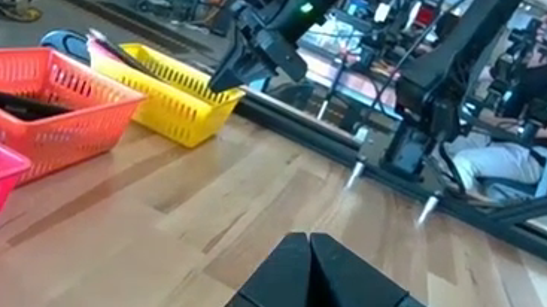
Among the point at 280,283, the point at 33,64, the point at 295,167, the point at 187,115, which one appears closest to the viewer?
the point at 280,283

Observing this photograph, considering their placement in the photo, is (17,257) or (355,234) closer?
(17,257)

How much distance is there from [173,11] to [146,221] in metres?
5.83

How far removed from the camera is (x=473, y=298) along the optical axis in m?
0.45

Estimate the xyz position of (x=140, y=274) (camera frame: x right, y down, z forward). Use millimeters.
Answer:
(-85, 78, 305)

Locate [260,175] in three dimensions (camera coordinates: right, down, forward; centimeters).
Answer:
(-1.5, 2.4, 53.2)

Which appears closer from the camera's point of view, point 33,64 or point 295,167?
point 33,64

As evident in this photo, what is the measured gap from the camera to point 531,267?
592 millimetres

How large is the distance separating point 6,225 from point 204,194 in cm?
17.7

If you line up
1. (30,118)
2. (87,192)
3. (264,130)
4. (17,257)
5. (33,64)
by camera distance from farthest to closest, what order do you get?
(264,130) → (33,64) → (30,118) → (87,192) → (17,257)

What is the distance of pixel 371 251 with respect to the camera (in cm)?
46.5

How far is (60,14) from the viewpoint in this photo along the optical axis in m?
4.26

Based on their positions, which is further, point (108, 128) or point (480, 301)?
point (480, 301)

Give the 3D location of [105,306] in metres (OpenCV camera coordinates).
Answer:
(-0.096, 0.087, 0.270)

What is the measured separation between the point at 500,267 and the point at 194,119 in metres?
0.39

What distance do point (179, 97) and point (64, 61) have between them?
0.369 feet

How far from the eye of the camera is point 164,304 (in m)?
0.29

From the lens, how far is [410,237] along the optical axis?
535 millimetres

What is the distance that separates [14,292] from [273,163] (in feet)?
1.19

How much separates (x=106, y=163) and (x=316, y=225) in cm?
20.5

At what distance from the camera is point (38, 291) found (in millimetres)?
260

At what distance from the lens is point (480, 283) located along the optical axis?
0.49m

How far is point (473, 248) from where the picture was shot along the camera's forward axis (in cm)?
57.9
